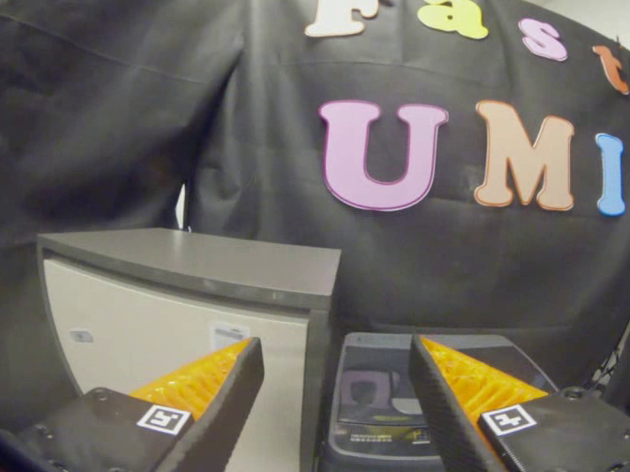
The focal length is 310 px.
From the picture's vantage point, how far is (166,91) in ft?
1.781

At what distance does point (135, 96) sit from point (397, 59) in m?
0.636

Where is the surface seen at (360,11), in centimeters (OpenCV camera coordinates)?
(10.8, -74.1, 65.2)

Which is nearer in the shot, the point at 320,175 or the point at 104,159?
the point at 104,159

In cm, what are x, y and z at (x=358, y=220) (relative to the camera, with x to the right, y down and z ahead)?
(10.4, -4.4, 73.9)

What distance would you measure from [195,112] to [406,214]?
0.578 meters

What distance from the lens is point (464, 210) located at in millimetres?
673

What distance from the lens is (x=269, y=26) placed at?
692 millimetres

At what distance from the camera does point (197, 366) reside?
11.3 cm

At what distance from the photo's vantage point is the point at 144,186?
0.582m

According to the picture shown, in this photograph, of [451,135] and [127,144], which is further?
[451,135]

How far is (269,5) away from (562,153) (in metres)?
1.003

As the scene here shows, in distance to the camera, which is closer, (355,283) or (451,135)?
(451,135)

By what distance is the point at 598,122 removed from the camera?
573 mm

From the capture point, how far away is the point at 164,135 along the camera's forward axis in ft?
1.901

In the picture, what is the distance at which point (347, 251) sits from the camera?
753 millimetres

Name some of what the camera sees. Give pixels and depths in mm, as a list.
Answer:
- beige cabinet [180, 341]: 255 mm
- washing machine [387, 420]: 347 mm

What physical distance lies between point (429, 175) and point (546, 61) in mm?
624
